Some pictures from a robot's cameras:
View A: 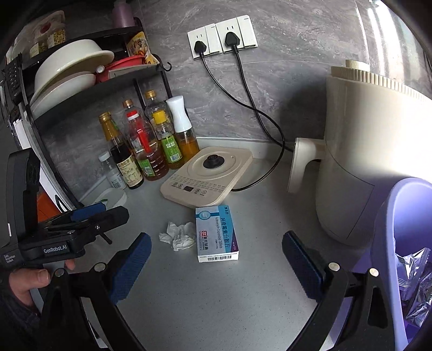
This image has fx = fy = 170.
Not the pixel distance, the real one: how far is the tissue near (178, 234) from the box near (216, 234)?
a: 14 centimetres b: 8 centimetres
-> b: 8 centimetres
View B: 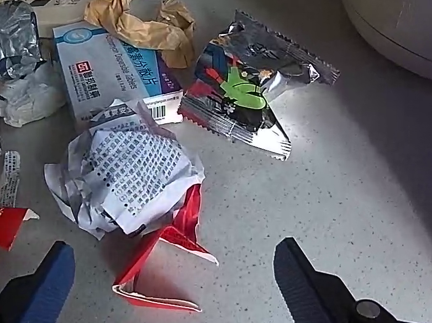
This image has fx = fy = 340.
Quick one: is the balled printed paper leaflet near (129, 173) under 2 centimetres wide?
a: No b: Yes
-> a: No
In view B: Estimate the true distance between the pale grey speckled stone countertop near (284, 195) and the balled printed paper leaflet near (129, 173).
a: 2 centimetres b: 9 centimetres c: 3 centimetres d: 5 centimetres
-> b: 9 centimetres
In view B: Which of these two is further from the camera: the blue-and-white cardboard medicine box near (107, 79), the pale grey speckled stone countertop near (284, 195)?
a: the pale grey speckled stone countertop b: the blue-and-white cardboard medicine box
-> b: the blue-and-white cardboard medicine box
